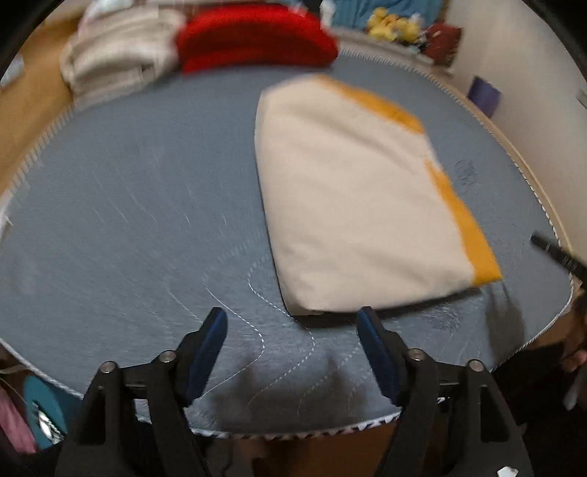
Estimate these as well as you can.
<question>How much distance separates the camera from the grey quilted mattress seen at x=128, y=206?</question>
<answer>Roughly 25.2 cm from the viewpoint.</answer>
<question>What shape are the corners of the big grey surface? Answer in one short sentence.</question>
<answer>The corners are rounded.</answer>
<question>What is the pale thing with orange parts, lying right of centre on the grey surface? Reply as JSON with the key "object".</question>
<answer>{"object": "folded cloth"}</answer>
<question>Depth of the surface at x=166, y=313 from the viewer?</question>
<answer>Maybe 19.1 cm.</answer>
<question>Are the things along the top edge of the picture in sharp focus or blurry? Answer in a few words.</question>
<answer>They are blurry.</answer>
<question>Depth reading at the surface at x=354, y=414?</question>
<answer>16.2 cm.</answer>
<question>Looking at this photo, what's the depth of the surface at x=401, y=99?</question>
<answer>It's 56.3 cm away.</answer>
